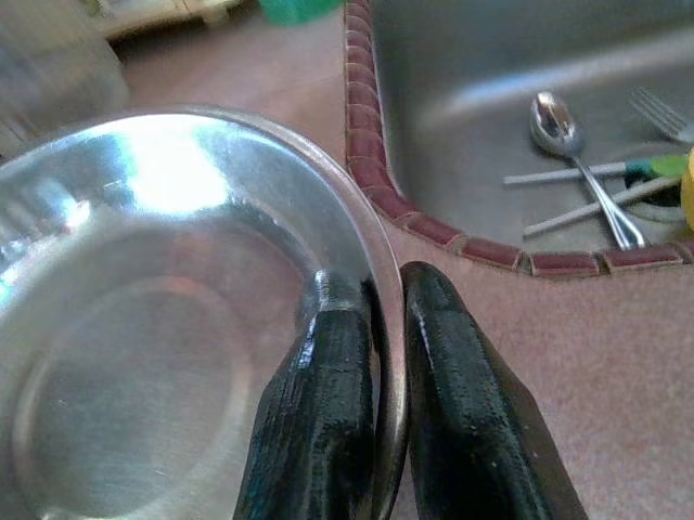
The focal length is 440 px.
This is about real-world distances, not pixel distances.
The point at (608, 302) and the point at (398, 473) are 7.9 cm apart.
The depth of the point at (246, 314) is 14.0 cm.
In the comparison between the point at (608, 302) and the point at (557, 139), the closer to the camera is the point at (608, 302).
